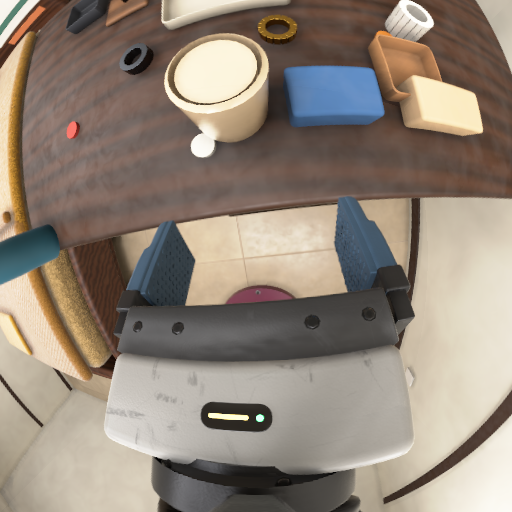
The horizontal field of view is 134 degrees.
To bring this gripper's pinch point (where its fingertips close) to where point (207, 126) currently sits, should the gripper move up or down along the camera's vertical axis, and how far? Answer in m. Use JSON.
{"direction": "up", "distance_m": 0.103}

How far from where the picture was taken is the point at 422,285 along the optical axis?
0.961 metres

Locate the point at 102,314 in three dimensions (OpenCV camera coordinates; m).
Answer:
(-0.838, 0.319, 0.960)

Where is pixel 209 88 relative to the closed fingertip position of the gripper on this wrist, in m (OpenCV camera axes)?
(-0.037, -0.114, 0.001)

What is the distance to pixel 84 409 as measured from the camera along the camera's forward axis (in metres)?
1.980

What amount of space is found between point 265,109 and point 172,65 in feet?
0.336

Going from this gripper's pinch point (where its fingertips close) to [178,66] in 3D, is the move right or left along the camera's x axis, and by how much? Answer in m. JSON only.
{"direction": "left", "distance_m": 0.065}

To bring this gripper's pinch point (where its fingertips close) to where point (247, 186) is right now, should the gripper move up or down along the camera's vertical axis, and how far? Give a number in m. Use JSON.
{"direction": "up", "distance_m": 0.068}

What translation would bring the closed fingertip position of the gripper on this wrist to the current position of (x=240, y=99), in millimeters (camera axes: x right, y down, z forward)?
(-12, -100, 1)

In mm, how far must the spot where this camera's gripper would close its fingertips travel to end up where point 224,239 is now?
1098

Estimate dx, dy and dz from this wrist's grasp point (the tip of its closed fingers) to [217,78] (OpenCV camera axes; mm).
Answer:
(-31, -123, -2)

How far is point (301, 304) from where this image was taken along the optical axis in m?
0.065

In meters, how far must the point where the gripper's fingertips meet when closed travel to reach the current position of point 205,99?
0.112

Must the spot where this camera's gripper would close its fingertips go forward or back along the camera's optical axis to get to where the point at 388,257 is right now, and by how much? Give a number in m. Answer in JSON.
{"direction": "back", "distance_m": 0.053}

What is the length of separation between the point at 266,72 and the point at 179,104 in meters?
0.072

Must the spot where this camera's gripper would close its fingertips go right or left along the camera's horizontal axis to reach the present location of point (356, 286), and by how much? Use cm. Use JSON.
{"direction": "right", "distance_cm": 4.6}

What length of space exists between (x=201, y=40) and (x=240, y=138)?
0.117m

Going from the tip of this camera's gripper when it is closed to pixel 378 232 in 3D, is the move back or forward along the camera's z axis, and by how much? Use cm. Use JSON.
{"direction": "back", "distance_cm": 4.4}

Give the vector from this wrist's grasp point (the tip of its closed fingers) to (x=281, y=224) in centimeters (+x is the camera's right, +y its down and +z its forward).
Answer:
(13.5, -15.3, 102.1)

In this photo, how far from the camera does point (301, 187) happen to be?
24.5 cm
